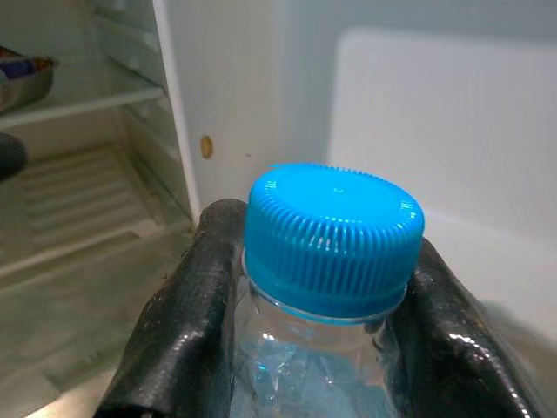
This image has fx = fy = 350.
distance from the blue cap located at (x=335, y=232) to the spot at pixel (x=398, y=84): 0.144 m
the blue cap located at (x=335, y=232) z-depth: 0.057 m
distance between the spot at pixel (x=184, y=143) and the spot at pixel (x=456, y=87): 0.137 m
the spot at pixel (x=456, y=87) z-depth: 0.158 m
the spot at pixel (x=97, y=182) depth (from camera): 0.500 m
